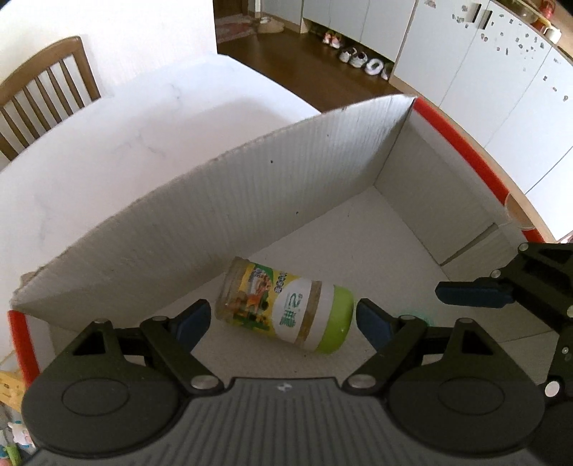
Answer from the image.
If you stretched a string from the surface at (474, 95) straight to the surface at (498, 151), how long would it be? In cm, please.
36.7
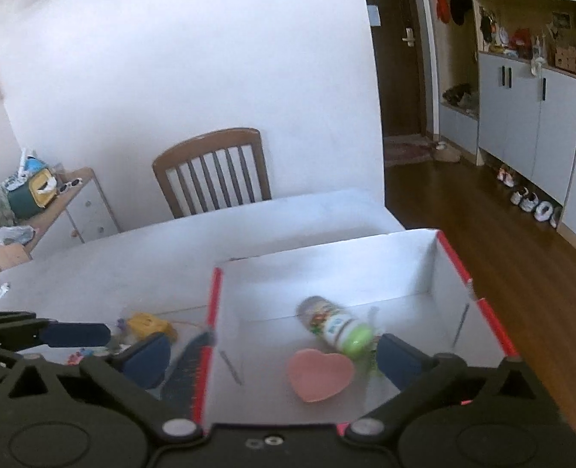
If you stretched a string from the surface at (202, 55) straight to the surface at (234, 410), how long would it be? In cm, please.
117.7
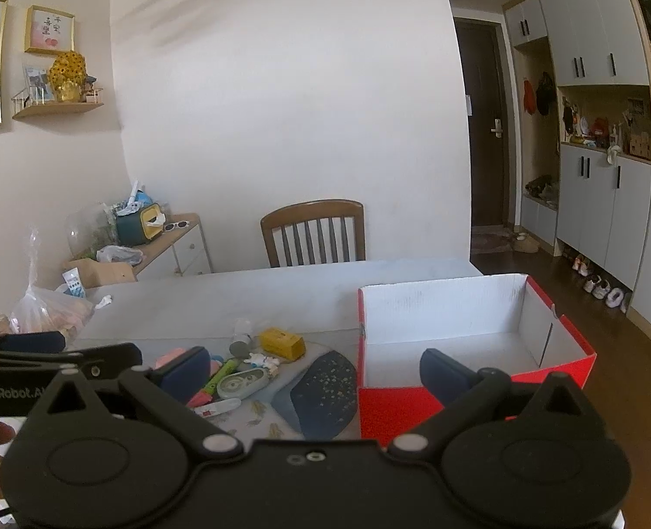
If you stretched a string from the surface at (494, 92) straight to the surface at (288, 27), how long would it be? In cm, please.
231.3
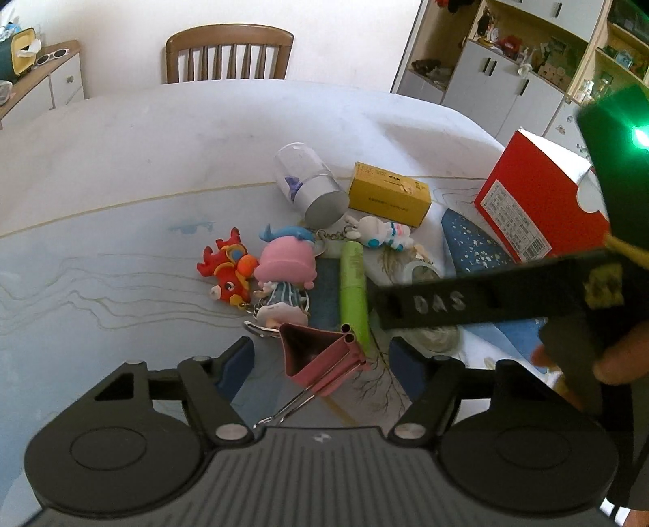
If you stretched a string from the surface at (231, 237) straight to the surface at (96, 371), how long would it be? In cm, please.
12.3
